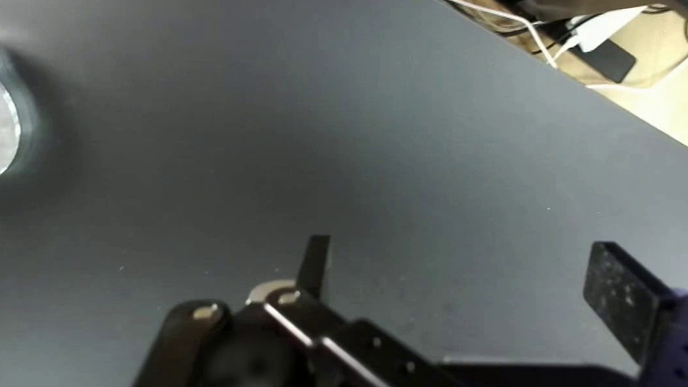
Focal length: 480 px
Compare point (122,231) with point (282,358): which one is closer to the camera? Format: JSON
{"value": "point (282,358)"}

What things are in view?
Dark tabletop, gripper parts, round clear object, cables, white plug or adapter.

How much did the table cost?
Can't tell from the photo.

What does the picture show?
A robot gripper is over a mostly bare dark tabletop, with a round clear object at the left edge and cables beyond the table at the top right.

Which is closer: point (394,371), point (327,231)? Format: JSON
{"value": "point (394,371)"}

